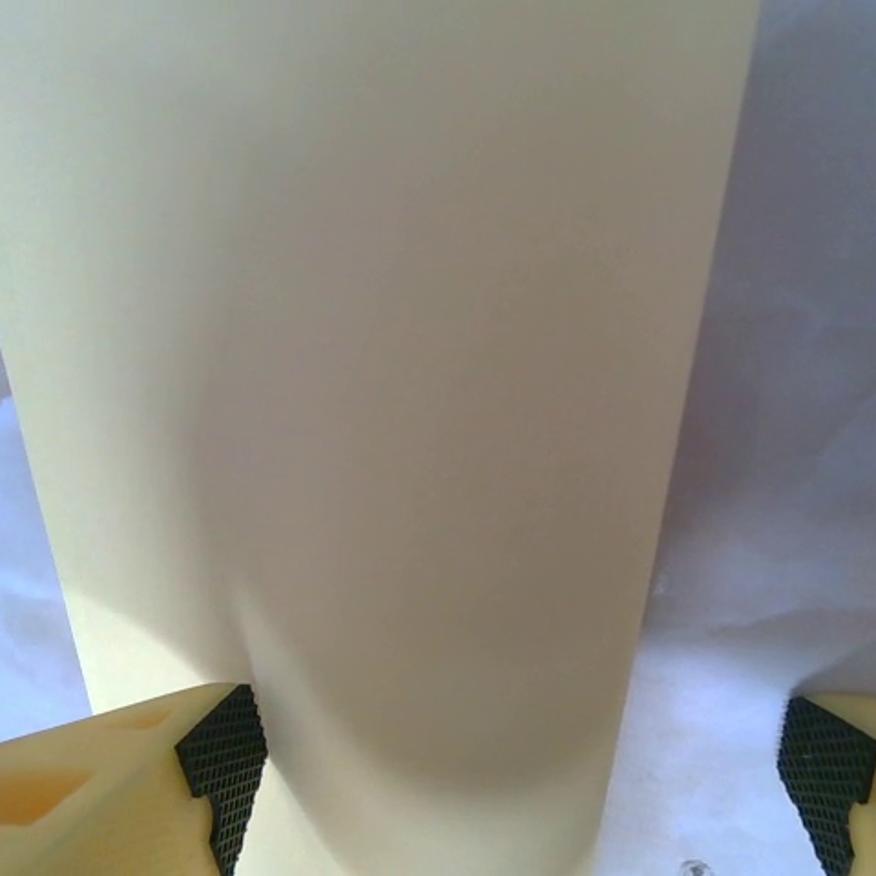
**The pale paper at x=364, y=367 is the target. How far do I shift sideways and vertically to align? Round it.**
Shift it 2 centimetres left and 4 centimetres up.

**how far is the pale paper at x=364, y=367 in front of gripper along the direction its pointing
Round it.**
Roughly 1 centimetre ahead of the tips.

